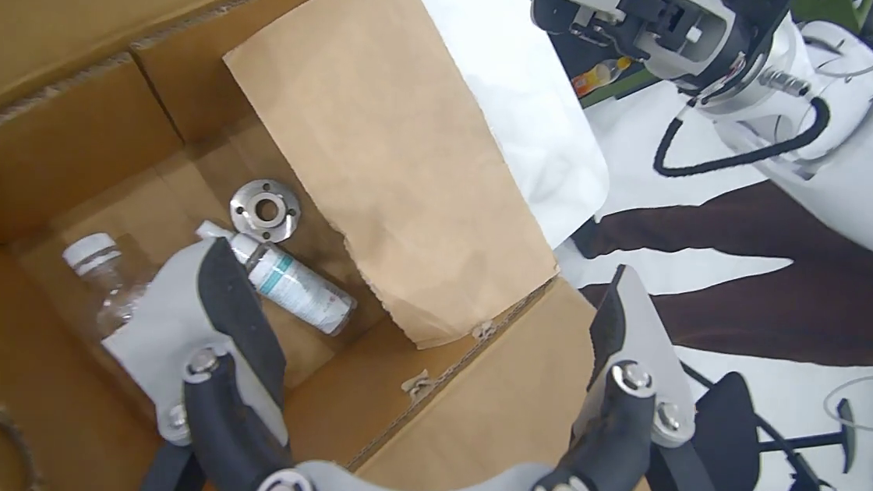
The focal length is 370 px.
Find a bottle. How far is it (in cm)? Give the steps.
Location: (275, 272)
Opposite edges: (201, 225), (345, 321)
Size in the image = sqrt((345 - 201)**2 + (321 - 225)**2) = 173 px
Actual size ~ 14.2 cm
Depth = focal length * actual size / size in the image = 370 * 14.2 / 173 = 30.4 cm
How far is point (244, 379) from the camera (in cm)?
8.1
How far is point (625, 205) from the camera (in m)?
1.388
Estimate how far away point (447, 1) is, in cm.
41.5
